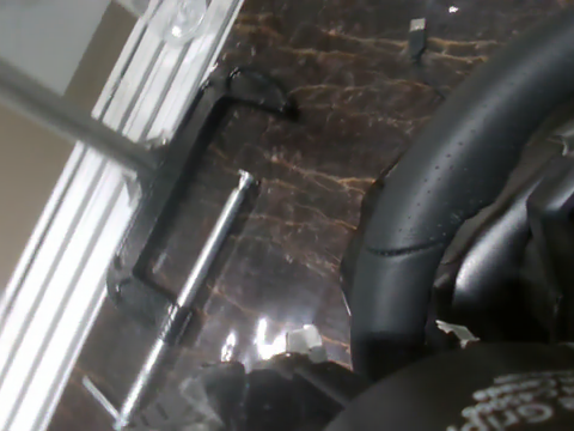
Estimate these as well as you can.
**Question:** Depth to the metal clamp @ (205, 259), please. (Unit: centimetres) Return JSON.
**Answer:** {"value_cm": 54.7}

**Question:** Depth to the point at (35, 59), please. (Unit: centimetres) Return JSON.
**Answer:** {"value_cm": 135.5}

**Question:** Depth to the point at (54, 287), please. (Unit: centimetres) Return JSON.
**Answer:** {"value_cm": 65.2}

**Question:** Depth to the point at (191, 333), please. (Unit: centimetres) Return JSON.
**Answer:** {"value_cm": 54.3}

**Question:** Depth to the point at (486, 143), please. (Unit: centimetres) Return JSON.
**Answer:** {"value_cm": 18.8}

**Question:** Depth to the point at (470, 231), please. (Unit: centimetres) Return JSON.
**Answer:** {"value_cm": 30.0}

